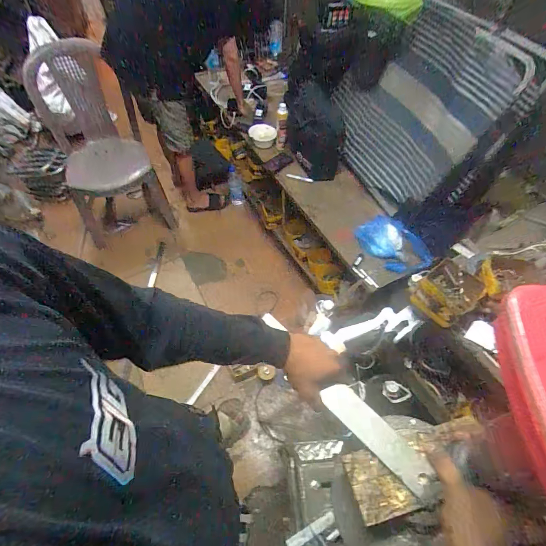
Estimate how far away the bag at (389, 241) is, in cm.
135.2
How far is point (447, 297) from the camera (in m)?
0.823
